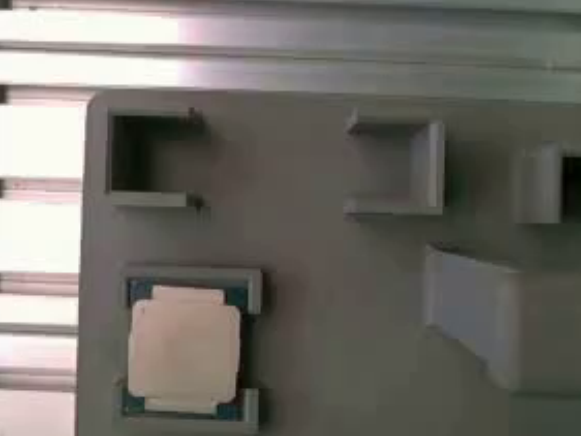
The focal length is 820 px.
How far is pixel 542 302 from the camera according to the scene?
19.9 cm

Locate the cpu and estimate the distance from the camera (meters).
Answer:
(185, 352), 0.323 meters

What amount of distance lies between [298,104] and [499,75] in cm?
8.6

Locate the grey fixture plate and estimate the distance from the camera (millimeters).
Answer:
(338, 275), 339 millimeters

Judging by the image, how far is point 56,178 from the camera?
0.34 metres

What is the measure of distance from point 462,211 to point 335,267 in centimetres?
5.7

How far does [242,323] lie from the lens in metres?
0.33

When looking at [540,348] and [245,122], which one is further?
[245,122]

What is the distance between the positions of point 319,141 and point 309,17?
0.177 feet

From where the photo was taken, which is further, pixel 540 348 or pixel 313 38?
pixel 313 38

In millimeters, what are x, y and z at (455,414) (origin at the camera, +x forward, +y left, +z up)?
(341, -68, -80)

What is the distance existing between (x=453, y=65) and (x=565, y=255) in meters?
0.09

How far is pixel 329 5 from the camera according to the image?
34.5 cm

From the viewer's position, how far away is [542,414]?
1.122 ft

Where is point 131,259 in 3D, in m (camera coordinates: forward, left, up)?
(0.337, 0.065, -0.017)

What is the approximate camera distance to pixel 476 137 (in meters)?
0.34

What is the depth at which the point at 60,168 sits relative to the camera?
34.3 cm

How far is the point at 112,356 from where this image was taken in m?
0.34
